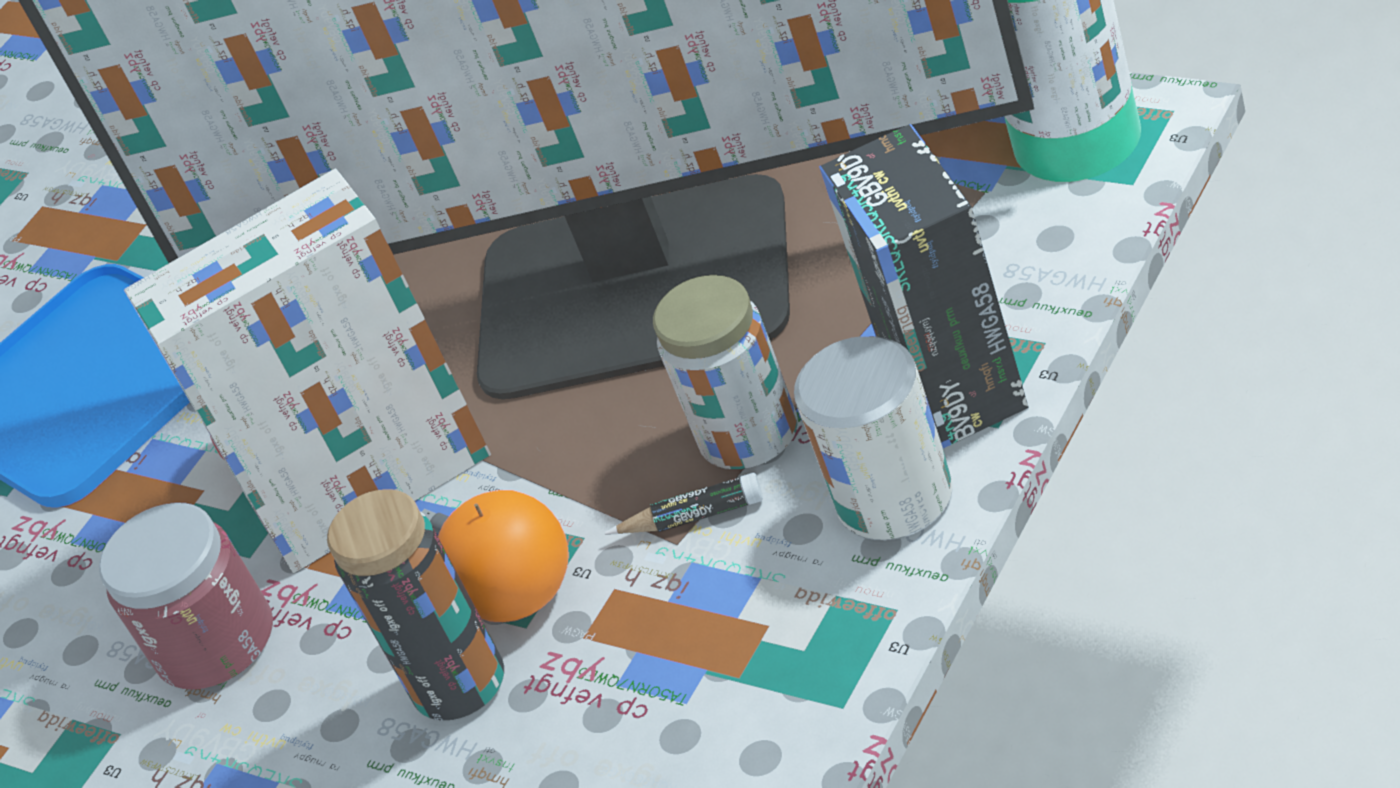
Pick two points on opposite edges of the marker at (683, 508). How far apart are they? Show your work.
Actual size ≈ 10.3 cm
Edges: (604, 533), (759, 486)
Size in the image = sqrt((759 - 604)^2 + (533 - 486)^2) = 162 px
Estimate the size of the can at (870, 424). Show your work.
Actual size ≈ 12.6 cm
Edges: (840, 341), (910, 534)
Size in the image = sqrt((910 - 840)^2 + (534 - 341)^2) = 205 px
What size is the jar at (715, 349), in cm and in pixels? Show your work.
Actual size ≈ 12.6 cm
Edges: (688, 281), (762, 462)
Size in the image = sqrt((762 - 688)^2 + (462 - 281)^2) = 196 px
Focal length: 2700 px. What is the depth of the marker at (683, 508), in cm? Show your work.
Depth = focal length * actual size / size in the image = 2700 * 10.3 / 162 = 171.7 cm
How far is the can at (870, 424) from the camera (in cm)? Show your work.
Depth = focal length * actual size / size in the image = 2700 * 12.6 / 205 = 166.0 cm
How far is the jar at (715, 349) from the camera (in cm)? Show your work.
Depth = focal length * actual size / size in the image = 2700 * 12.6 / 196 = 173.6 cm
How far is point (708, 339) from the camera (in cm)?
163.8
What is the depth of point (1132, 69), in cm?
288.0
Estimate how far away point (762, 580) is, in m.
1.65
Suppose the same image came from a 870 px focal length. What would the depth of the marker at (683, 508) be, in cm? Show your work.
Depth = focal length * actual size / size in the image = 870 * 10.3 / 162 = 55.3 cm
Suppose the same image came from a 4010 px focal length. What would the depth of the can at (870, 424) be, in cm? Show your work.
Depth = focal length * actual size / size in the image = 4010 * 12.6 / 205 = 246.5 cm
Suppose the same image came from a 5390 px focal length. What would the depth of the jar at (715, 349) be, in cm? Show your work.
Depth = focal length * actual size / size in the image = 5390 * 12.6 / 196 = 346.5 cm
